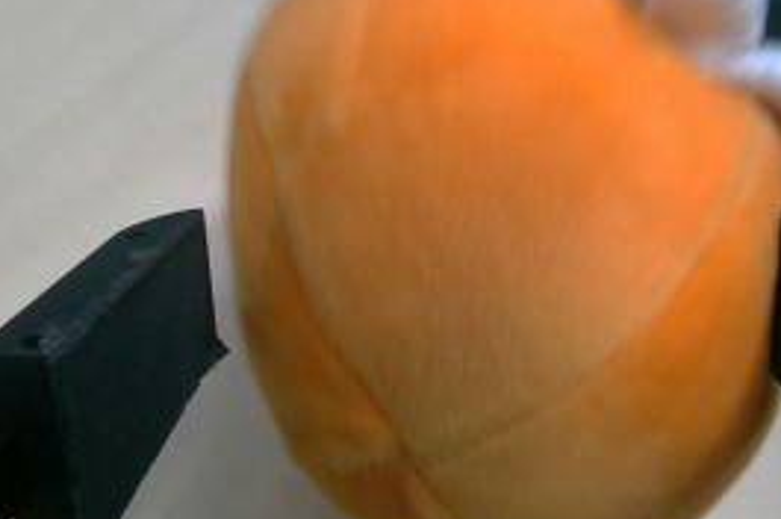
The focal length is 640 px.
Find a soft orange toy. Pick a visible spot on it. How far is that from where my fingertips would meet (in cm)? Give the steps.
Where the fingertips would meet: at (481, 240), depth ~ 11.4 cm
Soft orange toy: at (511, 190), depth ~ 7.9 cm
Forward = object depth - fingertip depth = 7.9 - 11.4 = -3.5 cm
Right of the fingertips ~ 0.1 cm
Down from the fingertips ~ -0.8 cm
Distance = sqrt(forward**2 + right**2 + down**2) = sqrt((-3.5)**2 + 0.1**2 + (-0.8)**2) = 3.6 cm
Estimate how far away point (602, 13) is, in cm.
9.7
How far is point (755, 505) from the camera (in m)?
0.16
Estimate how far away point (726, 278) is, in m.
0.09
